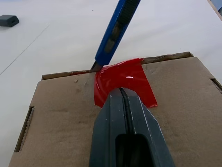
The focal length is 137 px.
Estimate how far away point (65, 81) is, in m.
0.122
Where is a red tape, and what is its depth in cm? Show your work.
Location: (121, 79)
Edge pixels: (94, 83), (148, 82)
Size in the image = √((148 - 94)² + (83 - 82)²) = 54 px
True size ≈ 4.4 cm
Depth = focal length × true size / size in the image = 137 × 4.4 / 54 = 11.2 cm
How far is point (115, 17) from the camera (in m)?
0.094
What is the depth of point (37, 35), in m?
0.299
